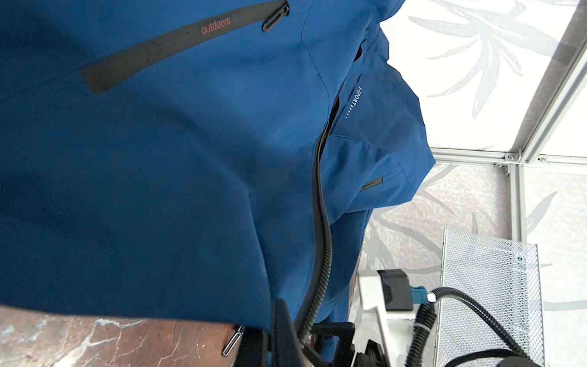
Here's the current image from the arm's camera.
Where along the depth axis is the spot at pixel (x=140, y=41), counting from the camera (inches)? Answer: Roughly 5 inches
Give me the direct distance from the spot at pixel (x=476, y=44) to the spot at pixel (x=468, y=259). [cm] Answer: Roughly 51 centimeters
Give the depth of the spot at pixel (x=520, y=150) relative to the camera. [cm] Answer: Roughly 79 centimeters
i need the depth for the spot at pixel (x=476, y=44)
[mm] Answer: Roughly 574 millimeters
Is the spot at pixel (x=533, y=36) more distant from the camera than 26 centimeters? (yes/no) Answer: Yes
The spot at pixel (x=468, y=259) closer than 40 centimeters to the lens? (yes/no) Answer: No
